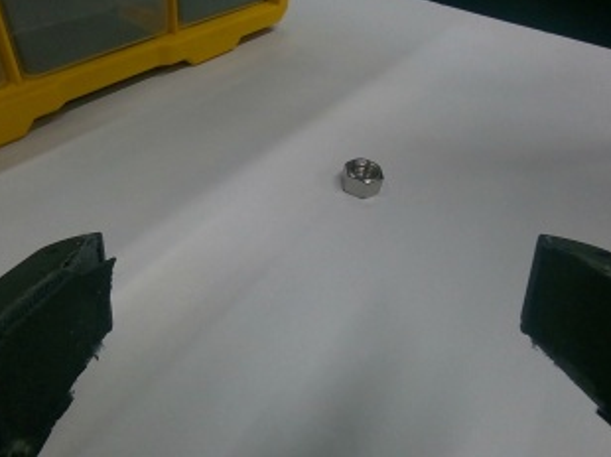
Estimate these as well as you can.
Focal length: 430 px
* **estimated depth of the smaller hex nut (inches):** 9.6
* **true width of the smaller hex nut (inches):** 0.9
